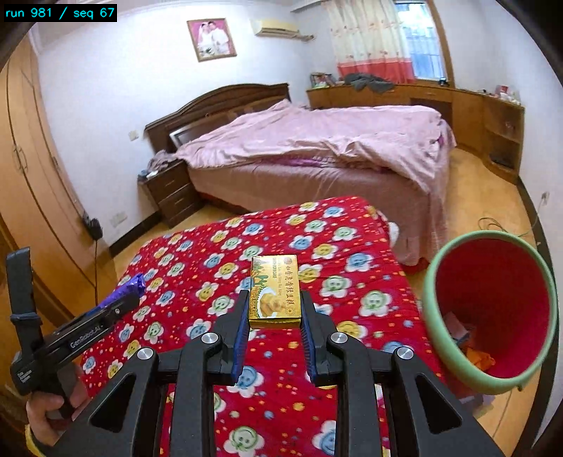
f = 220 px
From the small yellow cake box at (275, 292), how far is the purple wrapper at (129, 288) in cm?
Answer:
18.3 centimeters
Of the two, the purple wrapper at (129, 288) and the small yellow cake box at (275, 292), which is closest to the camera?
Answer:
The small yellow cake box
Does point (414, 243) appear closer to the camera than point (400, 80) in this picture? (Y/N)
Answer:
Y
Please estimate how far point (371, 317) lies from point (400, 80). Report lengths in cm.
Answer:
333.1 centimeters
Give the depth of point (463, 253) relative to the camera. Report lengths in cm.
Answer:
24.5 centimeters
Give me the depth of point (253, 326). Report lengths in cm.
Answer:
10.6 centimeters
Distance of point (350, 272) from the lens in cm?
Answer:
28.1 centimeters
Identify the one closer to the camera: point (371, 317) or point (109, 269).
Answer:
Point (371, 317)
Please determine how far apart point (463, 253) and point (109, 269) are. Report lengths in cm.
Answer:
194.5 centimeters
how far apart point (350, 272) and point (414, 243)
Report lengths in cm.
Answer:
59.7 centimeters
